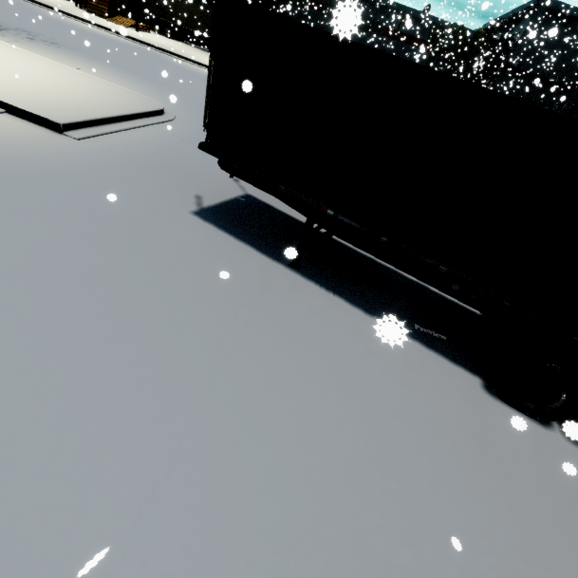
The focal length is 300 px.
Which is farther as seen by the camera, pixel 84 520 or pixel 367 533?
pixel 367 533

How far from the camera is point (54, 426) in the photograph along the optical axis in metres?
2.91

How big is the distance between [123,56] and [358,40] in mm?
37823

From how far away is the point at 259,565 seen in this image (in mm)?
2526

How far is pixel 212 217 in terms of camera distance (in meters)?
6.80

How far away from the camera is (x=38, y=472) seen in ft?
8.55

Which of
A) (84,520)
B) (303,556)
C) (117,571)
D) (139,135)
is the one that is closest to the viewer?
(117,571)

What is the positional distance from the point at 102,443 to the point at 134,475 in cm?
44

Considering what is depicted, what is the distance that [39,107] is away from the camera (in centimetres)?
816

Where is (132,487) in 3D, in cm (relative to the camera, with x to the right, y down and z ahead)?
(-141, 178, 270)

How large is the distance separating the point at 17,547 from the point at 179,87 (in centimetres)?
1932

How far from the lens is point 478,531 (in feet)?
10.6

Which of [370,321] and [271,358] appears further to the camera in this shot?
[370,321]

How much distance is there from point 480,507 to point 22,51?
62.7 ft

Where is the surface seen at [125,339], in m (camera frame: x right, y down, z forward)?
(-2.06, 0.64, 3.84)

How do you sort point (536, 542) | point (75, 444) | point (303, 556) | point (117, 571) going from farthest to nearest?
point (536, 542)
point (75, 444)
point (303, 556)
point (117, 571)

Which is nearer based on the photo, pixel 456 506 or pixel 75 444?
pixel 75 444

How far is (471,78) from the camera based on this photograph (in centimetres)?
5557

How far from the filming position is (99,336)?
3777 millimetres

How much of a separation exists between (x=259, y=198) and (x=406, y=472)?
275 inches

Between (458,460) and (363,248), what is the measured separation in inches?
139

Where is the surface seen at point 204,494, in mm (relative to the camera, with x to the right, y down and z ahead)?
(-792, 1926, 2819)

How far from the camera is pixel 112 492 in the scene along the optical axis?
265 cm
